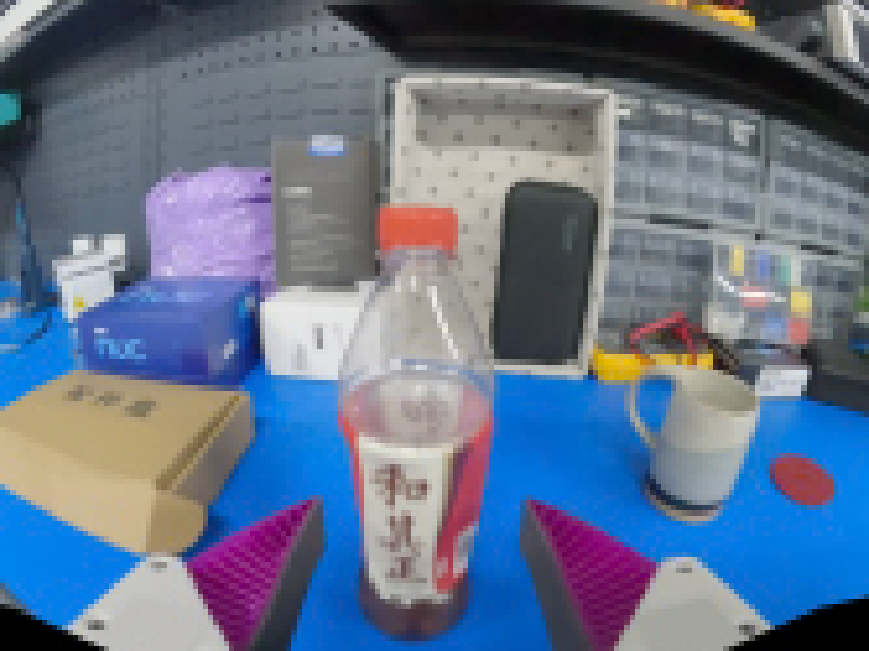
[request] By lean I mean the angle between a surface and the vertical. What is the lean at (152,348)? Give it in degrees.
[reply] 2
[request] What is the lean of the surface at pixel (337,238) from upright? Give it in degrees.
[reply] 2
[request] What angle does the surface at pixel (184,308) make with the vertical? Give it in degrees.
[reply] 88
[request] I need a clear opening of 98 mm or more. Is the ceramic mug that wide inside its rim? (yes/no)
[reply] no
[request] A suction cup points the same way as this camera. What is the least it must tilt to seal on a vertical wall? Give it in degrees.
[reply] 20
